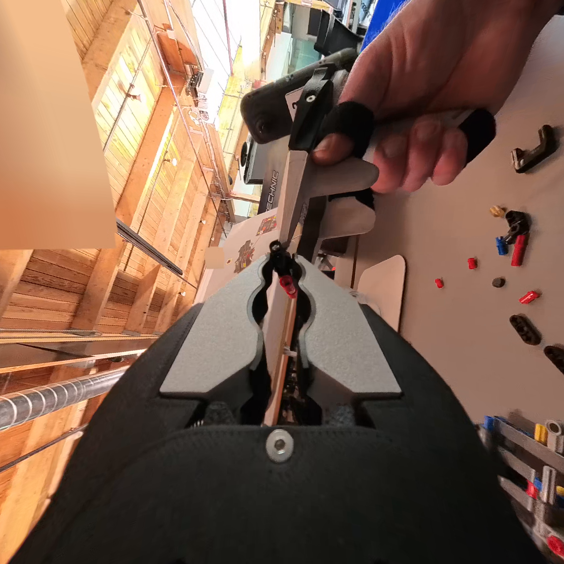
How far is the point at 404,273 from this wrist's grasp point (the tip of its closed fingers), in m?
0.247

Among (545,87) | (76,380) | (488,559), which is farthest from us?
(76,380)

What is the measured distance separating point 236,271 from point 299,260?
13.40 inches

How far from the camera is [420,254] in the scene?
1.009 ft

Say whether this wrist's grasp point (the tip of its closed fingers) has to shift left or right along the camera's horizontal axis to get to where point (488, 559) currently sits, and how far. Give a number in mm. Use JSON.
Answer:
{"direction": "right", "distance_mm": 32}

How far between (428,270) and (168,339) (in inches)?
11.75

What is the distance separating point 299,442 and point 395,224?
41.3cm

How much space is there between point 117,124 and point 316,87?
14.352ft

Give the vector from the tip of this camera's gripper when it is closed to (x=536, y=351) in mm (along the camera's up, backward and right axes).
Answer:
(-61, -5, 168)

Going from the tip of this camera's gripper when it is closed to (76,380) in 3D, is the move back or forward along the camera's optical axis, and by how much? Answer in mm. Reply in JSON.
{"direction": "forward", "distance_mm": 2327}

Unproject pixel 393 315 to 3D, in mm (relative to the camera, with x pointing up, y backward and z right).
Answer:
(-48, -336, 158)

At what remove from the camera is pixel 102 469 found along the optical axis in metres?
0.049

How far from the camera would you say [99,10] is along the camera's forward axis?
2668 millimetres

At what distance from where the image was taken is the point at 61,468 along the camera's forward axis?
3.456 metres

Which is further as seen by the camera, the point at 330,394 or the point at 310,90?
the point at 310,90

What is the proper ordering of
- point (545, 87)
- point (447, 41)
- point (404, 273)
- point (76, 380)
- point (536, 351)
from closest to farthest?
1. point (447, 41)
2. point (536, 351)
3. point (545, 87)
4. point (404, 273)
5. point (76, 380)

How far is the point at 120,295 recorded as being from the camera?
4.070 meters

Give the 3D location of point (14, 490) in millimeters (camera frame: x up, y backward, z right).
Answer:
(-2384, -2703, -3052)

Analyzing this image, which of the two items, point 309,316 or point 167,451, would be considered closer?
point 167,451

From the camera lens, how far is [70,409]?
9.658 ft

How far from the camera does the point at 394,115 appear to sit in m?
0.166

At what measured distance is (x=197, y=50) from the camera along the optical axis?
149.98 inches

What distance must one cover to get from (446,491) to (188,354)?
0.224 ft

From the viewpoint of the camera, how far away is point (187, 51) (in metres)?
3.811

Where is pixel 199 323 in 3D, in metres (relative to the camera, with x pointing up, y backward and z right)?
(-0.015, -0.085, -0.030)

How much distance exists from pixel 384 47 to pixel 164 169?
5452mm
